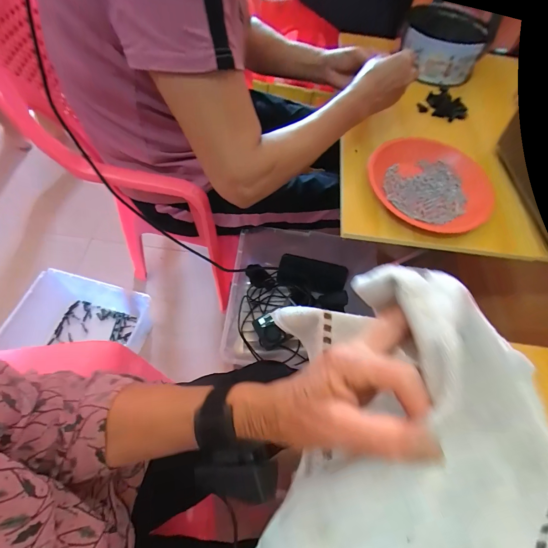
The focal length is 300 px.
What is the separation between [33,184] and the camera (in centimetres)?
123.8

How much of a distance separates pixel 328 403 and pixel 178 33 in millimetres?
360

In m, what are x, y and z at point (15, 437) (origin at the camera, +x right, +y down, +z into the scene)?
(-0.195, 0.123, 0.224)

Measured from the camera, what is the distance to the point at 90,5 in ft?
1.011

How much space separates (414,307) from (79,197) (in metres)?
1.415

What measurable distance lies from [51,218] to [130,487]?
1338mm

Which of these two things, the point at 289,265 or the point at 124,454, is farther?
the point at 289,265

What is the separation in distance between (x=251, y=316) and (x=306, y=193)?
1.015 feet

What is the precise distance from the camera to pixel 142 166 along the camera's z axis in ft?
1.703

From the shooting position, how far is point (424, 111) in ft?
1.956

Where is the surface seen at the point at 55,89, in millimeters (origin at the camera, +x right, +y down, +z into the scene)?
(-306, -259, 416)

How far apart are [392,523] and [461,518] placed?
0.064 m

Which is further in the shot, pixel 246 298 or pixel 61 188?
pixel 61 188

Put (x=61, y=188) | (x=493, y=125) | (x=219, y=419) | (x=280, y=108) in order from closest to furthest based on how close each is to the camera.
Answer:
(x=219, y=419), (x=493, y=125), (x=280, y=108), (x=61, y=188)

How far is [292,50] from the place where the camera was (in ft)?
2.030

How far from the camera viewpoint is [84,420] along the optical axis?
259 mm

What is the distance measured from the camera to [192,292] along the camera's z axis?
0.960 meters

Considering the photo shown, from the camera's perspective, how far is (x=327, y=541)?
228 mm

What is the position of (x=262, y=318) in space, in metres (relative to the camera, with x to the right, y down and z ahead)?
(-0.025, 0.096, 0.643)

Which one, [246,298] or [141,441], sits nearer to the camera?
[141,441]

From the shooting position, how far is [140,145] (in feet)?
1.598

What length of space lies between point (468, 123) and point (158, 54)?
22.98 inches

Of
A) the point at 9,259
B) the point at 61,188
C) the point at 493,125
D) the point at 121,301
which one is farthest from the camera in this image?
the point at 9,259
